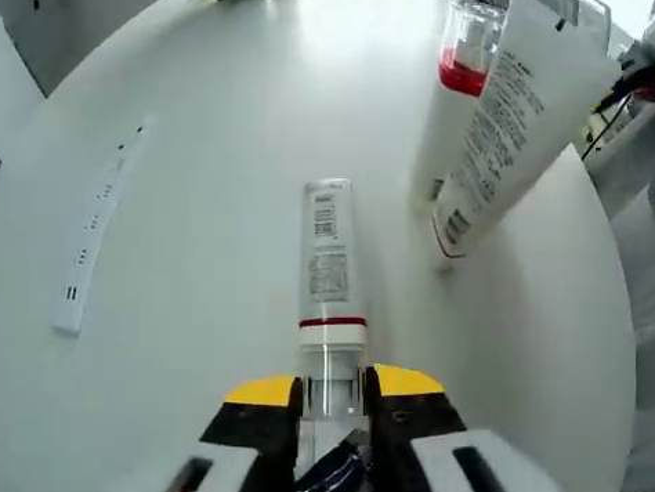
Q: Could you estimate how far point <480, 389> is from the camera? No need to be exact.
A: Approximately 17 centimetres.
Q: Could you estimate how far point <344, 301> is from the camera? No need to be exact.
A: Approximately 12 centimetres.
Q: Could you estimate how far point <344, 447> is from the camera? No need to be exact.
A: Approximately 16 centimetres.
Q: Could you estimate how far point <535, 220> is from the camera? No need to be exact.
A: Approximately 23 centimetres.
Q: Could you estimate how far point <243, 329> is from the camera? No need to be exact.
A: Approximately 20 centimetres.
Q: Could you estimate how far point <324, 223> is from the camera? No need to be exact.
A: Approximately 14 centimetres.
